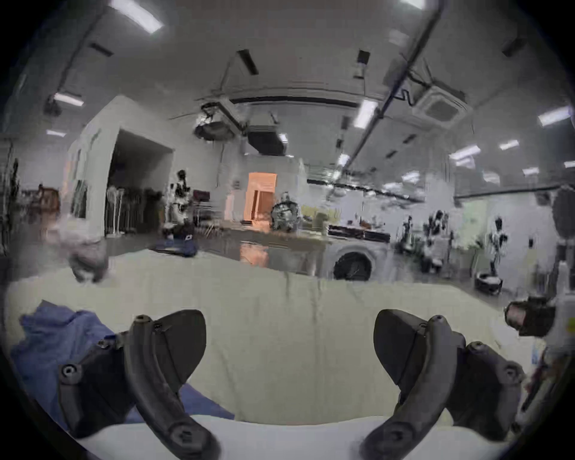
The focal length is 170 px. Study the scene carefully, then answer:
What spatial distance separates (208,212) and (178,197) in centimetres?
222.1

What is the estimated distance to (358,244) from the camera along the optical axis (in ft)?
4.455

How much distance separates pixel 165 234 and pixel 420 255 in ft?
19.923

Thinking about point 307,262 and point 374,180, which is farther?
point 374,180

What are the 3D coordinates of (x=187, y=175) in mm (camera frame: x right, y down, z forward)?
(-3204, -1761, 4661)

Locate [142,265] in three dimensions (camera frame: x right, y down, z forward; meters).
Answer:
(-0.630, 0.152, 0.556)

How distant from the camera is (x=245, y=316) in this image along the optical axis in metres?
0.446

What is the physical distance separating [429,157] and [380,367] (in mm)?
7965

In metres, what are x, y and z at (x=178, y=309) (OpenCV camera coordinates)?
(-0.311, 0.225, 0.389)

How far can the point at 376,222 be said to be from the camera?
7246mm

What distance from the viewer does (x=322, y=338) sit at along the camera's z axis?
39.4cm

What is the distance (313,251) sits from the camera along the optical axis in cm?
144.8

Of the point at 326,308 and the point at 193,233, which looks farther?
the point at 193,233

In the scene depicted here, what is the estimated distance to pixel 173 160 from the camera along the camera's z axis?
397.7 cm

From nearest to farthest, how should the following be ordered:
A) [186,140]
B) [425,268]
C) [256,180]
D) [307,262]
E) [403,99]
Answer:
1. [307,262]
2. [403,99]
3. [425,268]
4. [186,140]
5. [256,180]

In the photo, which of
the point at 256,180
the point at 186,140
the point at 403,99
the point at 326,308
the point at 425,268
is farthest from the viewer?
the point at 256,180

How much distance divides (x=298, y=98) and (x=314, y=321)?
447.0cm

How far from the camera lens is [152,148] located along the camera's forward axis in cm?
354.4

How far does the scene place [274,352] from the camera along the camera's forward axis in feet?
1.076

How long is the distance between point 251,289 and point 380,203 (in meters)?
8.060

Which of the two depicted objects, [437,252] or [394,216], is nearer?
[437,252]

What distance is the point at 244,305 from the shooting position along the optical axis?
1.675ft

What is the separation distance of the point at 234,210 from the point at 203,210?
5.150ft
